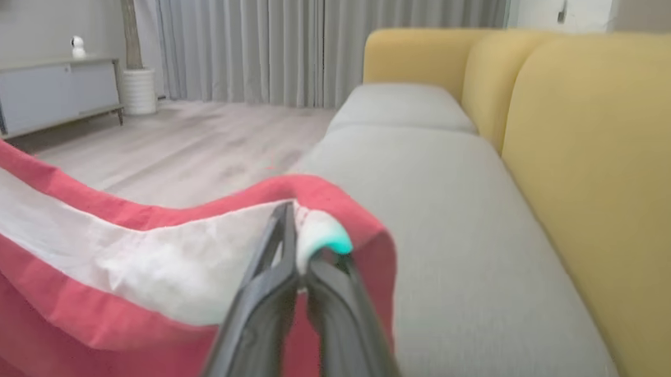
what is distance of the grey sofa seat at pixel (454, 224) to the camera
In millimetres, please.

The camera sees the grey sofa seat at pixel (454, 224) at a depth of 722mm.

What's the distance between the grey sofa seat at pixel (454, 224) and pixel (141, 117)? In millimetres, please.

A straight line from the grey sofa seat at pixel (454, 224) to pixel (141, 117) would be 2998mm long.

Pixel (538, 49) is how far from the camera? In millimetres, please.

From where the picture was taken, pixel (538, 49) is about 1265mm away.

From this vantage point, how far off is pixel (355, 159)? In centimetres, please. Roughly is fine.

The estimated depth of pixel (355, 159) from the camera is 104cm.

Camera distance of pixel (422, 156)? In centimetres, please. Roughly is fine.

Along the camera's viewing axis, pixel (422, 156) is 110cm out.

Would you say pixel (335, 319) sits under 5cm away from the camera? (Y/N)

N

